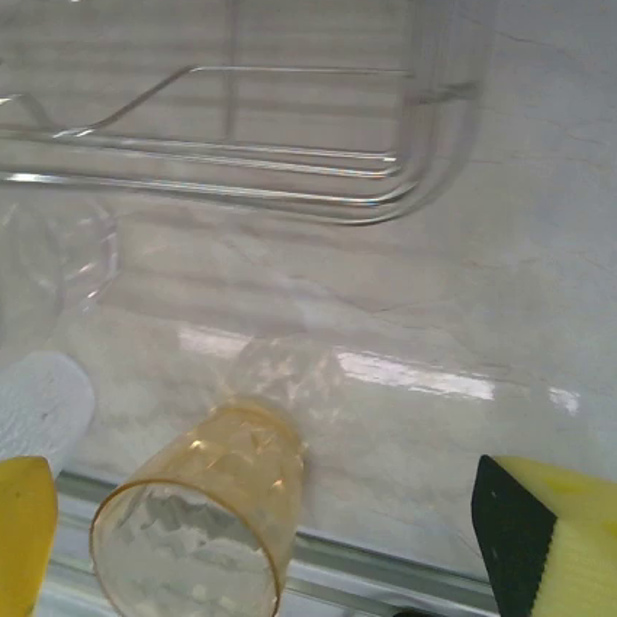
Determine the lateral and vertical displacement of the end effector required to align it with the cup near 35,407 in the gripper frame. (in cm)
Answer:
left: 10 centimetres / down: 9 centimetres
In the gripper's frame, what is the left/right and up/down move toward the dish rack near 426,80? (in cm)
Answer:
right: 6 centimetres / up: 4 centimetres
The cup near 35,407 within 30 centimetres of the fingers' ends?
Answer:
yes
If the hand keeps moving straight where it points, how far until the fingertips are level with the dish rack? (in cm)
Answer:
15 centimetres
